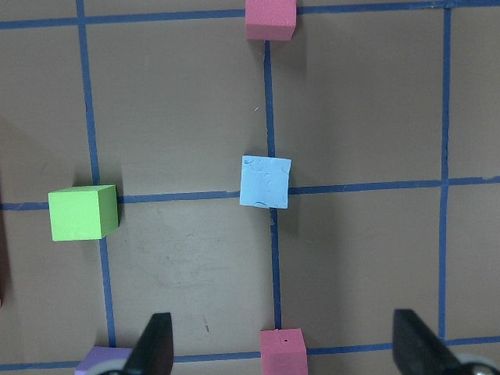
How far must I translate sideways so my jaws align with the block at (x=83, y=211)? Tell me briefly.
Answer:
Something like 21.7 cm left.
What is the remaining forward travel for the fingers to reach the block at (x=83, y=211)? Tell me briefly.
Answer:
Approx. 27.7 cm.
